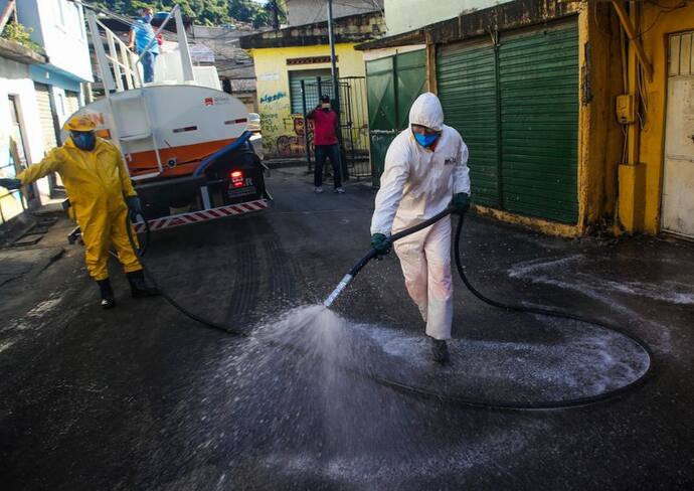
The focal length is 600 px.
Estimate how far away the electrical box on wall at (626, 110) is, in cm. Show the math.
Opposite edges: (624, 94), (626, 124)
Real size ≈ 33.1 cm
Size in the image = √((626 - 624)² + (124 - 94)²) = 30 px
Distance = focal length · real size / size in the image = 600 · 33.1 / 30 = 662.0 cm
